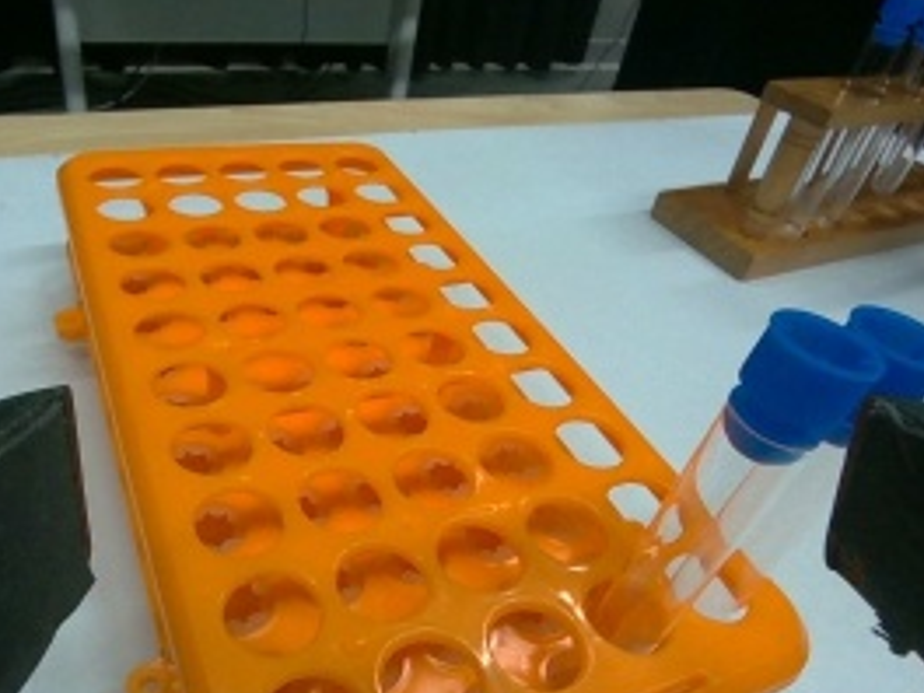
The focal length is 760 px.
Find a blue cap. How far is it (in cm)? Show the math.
Pixel: (813, 365)
Opposite edges: (758, 459), (838, 327)
Span in the image = √((838 − 758)² + (459 − 327)²) = 154 px
True span ≈ 2.2 cm
Depth = focal length × true span / span in the image = 760 × 2.2 / 154 = 10.9 cm
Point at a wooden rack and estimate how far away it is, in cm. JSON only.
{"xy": [726, 222], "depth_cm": 38.4}
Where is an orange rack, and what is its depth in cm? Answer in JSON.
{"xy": [393, 477], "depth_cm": 17.4}
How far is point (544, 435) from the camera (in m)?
0.19
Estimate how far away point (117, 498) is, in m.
0.22
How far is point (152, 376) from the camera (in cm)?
18.6
